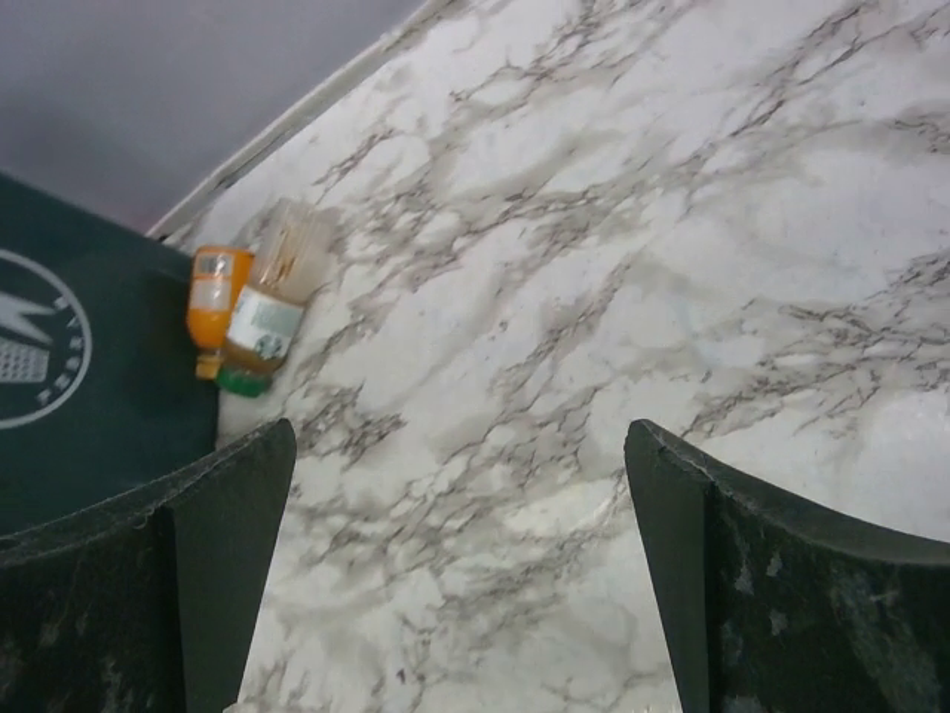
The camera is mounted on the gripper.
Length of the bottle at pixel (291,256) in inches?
about 6.6 in
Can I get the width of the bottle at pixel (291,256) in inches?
about 2.0 in
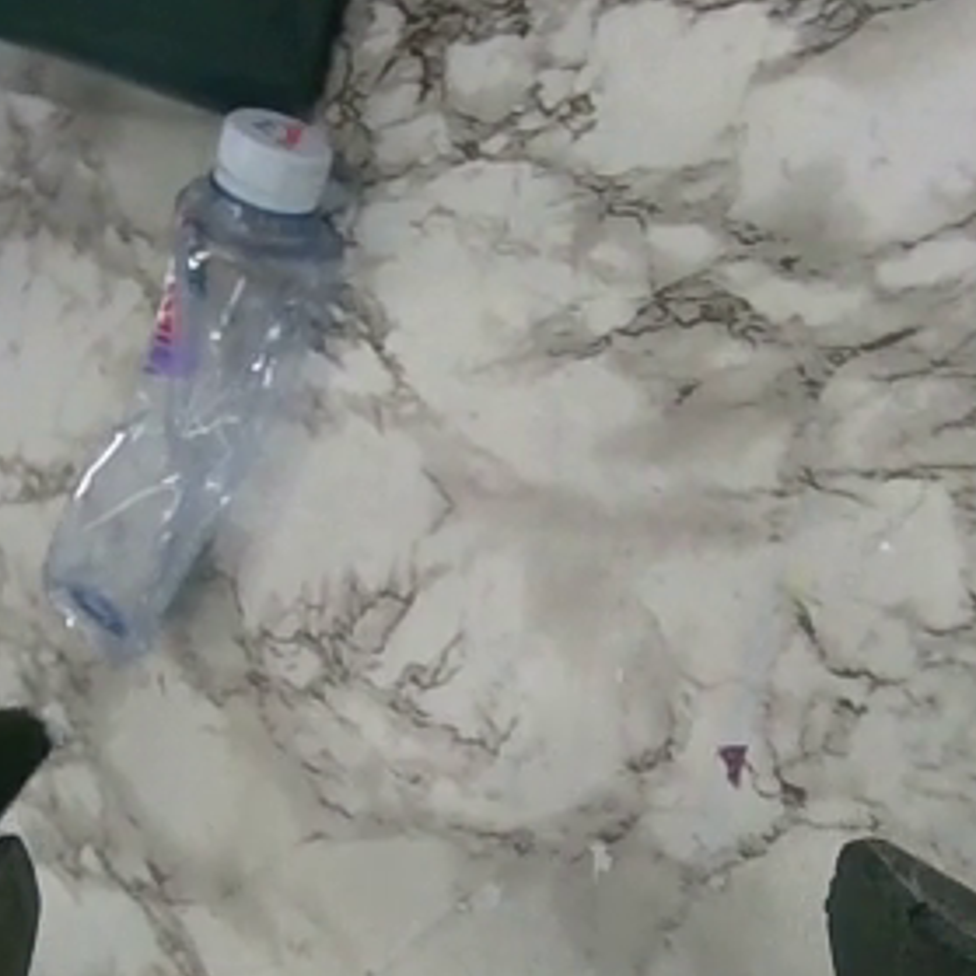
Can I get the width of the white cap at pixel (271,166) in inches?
about 1.3 in
